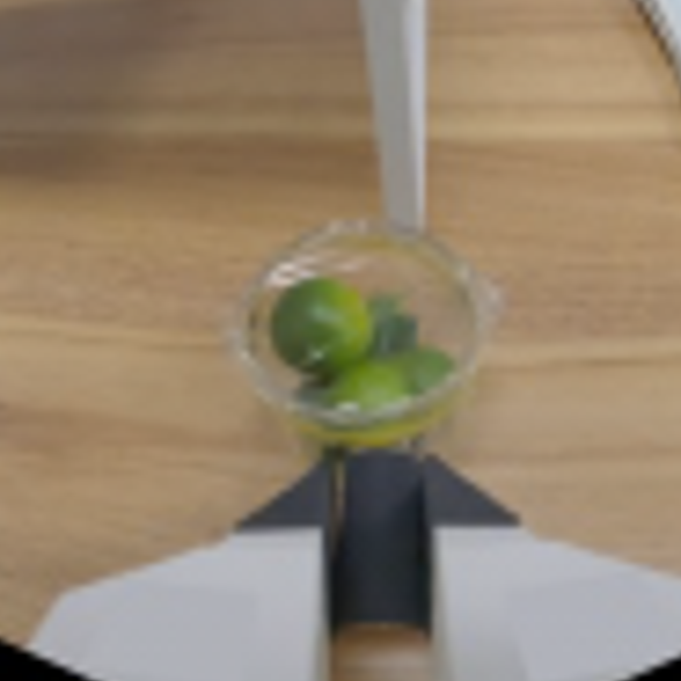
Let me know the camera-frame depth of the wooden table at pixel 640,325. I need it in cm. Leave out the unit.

20.4

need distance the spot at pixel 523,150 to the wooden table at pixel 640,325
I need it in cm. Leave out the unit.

9.8

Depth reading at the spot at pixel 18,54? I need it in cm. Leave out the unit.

36.2

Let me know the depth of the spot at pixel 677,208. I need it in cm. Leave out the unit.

22.8

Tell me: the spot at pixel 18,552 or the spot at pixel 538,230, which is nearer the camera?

spot at pixel 18,552

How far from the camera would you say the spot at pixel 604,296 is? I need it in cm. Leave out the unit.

21.2

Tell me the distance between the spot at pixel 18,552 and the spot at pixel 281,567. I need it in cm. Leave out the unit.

12.9

